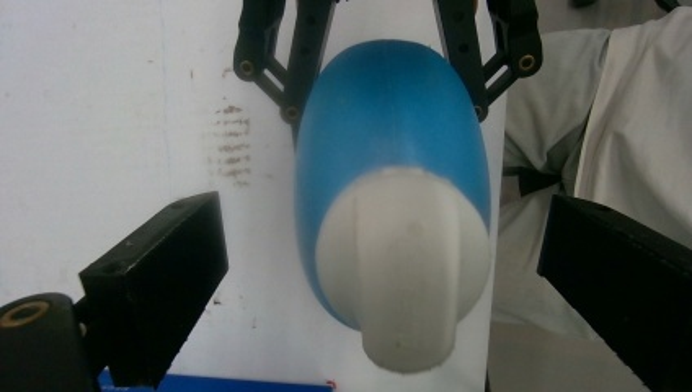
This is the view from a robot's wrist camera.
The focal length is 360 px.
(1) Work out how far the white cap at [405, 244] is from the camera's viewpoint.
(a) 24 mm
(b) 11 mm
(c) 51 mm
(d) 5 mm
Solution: c
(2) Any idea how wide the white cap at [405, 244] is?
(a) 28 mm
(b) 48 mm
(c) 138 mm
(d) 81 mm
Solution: a
